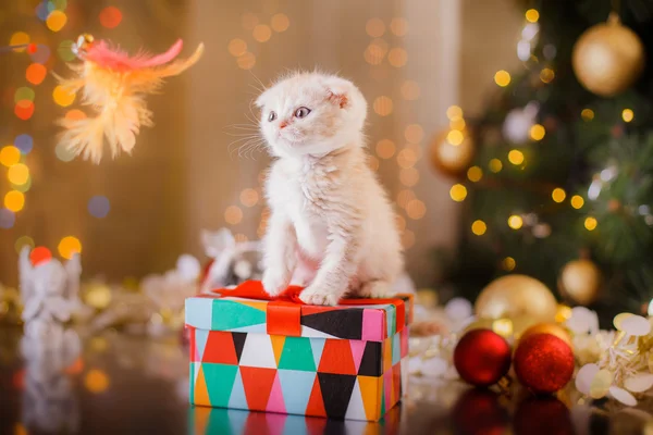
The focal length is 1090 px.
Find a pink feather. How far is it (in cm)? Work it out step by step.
Location: (127, 61)
Edge pixels: (86, 58), (179, 53)
Span in the image = sqrt((179 - 86)**2 + (58 - 53)**2) = 93 px
Physical span ~ 8.7 cm
Distance = focal length * physical span / span in the image = 1090 * 8.7 / 93 = 102.0 cm
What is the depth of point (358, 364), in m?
0.919
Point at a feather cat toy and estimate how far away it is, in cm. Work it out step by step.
Location: (115, 94)
Edge pixels: (69, 148), (180, 39)
Span in the image = sqrt((180 - 69)**2 + (148 - 39)**2) = 156 px
Physical span ~ 14.7 cm
Distance = focal length * physical span / span in the image = 1090 * 14.7 / 156 = 102.7 cm
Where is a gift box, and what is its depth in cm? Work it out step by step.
Location: (298, 353)
Edge pixels: (189, 347), (405, 360)
Span in the image = sqrt((405 - 189)**2 + (360 - 347)**2) = 216 px
Physical span ~ 18.6 cm
Distance = focal length * physical span / span in the image = 1090 * 18.6 / 216 = 93.9 cm
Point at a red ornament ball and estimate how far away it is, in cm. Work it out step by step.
Location: (482, 357)
Edge pixels: (465, 334), (497, 381)
Span in the image = sqrt((497 - 465)**2 + (381 - 334)**2) = 57 px
Physical span ~ 5.4 cm
Distance = focal length * physical span / span in the image = 1090 * 5.4 / 57 = 103.3 cm
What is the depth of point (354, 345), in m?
0.919
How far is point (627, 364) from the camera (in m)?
1.003
